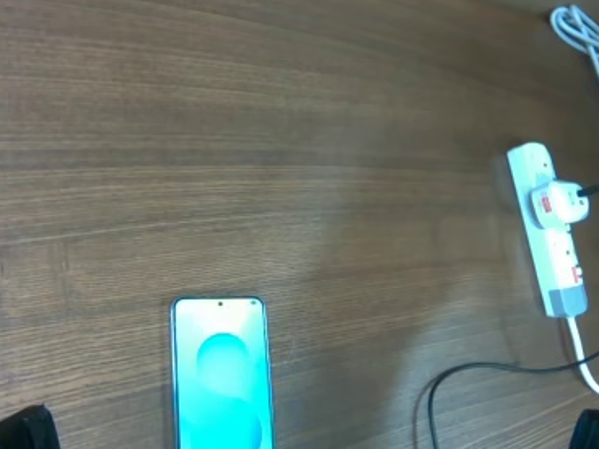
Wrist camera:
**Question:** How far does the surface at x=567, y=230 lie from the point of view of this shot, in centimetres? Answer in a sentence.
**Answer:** The distance from the camera to the surface at x=567, y=230 comes out to 59.9 cm.

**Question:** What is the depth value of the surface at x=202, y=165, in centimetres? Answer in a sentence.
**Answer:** The depth of the surface at x=202, y=165 is 40.8 cm.

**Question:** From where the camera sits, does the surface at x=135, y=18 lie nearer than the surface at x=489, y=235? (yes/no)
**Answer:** yes

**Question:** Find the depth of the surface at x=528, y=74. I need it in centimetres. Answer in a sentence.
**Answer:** As far as I can tell, the surface at x=528, y=74 is 69.5 cm from the camera.

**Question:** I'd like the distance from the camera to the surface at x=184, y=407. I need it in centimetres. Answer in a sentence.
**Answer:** The z-distance from the camera to the surface at x=184, y=407 is 34.5 cm.

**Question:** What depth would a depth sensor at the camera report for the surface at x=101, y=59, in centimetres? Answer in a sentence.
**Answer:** From the viewpoint of this photo, the surface at x=101, y=59 is 39.0 cm away.

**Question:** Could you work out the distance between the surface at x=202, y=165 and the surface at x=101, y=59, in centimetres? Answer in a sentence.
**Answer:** The straight-line distance between the surface at x=202, y=165 and the surface at x=101, y=59 is 10.2 cm.

